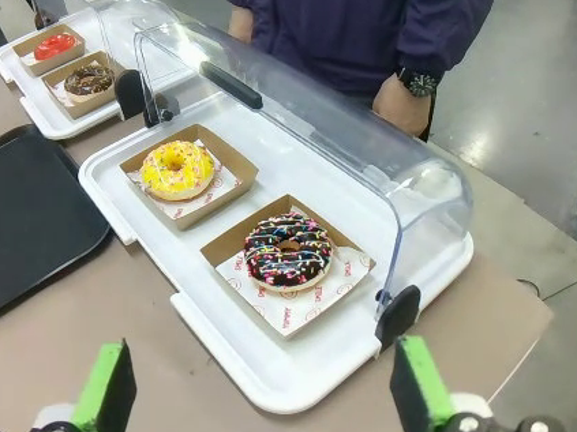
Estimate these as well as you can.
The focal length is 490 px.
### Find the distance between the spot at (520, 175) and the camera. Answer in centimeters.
175.6 cm

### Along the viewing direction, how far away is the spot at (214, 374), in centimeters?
46.3 cm

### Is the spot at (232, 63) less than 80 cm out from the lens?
yes

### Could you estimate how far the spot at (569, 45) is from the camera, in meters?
2.433 m

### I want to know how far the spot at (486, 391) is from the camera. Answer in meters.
0.437 m

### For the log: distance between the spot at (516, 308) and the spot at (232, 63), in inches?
16.0 in

